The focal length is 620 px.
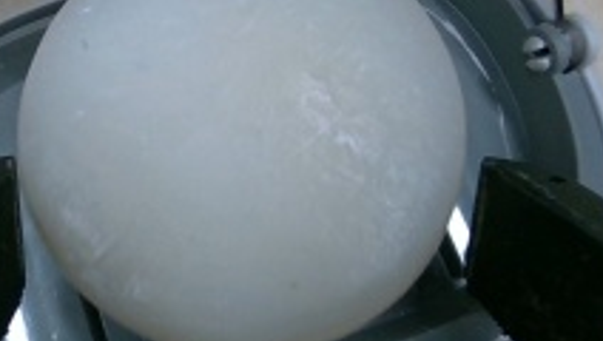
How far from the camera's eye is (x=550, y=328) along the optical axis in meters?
0.088

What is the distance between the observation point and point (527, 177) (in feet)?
0.311

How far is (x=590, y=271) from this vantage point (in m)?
0.080

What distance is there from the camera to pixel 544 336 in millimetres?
89

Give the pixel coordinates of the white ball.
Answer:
[243,137]

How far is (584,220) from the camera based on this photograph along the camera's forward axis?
0.270ft
